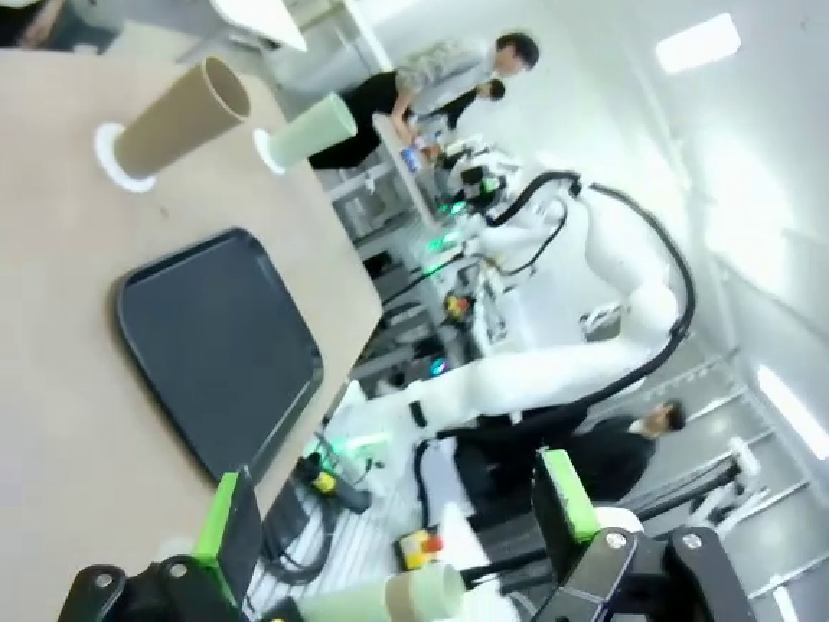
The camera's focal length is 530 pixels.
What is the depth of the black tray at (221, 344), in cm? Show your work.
Actual size ≈ 26.3 cm
Edges: (173, 255), (277, 447)
Size in the image = sqrt((277 - 173)^2 + (447 - 255)^2) = 218 px
Distance from the camera = focal length * actual size / size in the image = 530 * 26.3 / 218 = 63.9 cm
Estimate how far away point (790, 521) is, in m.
2.20
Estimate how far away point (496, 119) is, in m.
4.76
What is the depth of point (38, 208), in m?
0.43
